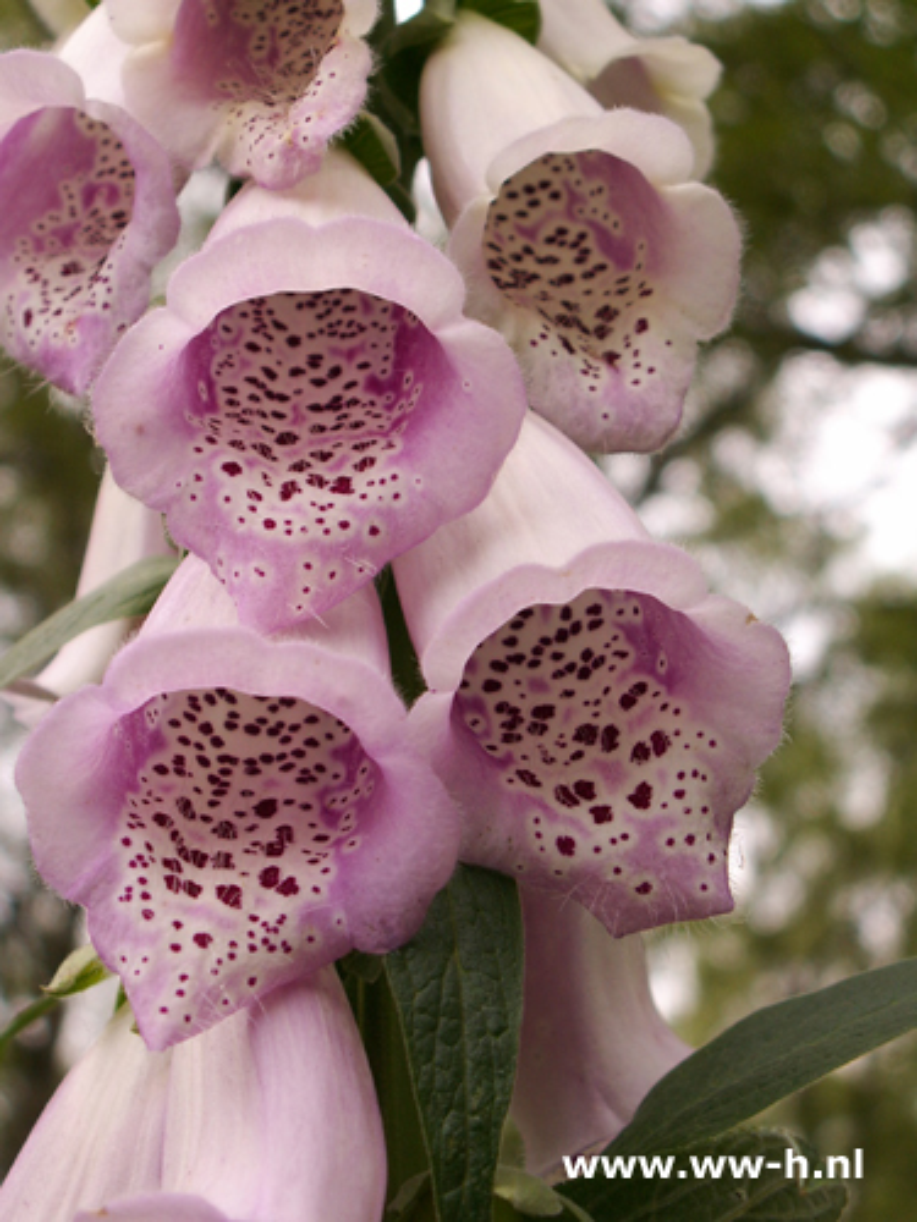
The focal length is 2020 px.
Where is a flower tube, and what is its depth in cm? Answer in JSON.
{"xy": [590, 692], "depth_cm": 15.7}
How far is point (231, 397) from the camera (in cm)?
15.6
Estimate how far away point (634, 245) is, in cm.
17.2
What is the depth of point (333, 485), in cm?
15.0
